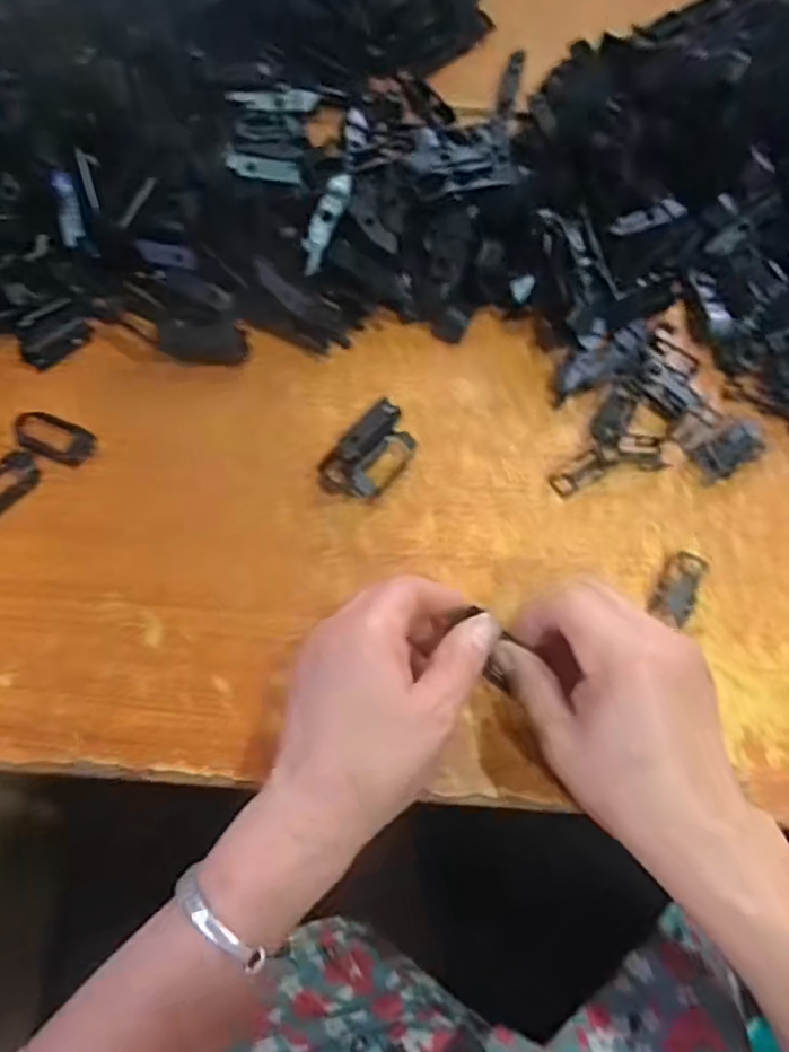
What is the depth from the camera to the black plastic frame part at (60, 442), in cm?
41.2
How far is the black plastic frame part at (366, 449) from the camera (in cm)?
40.4
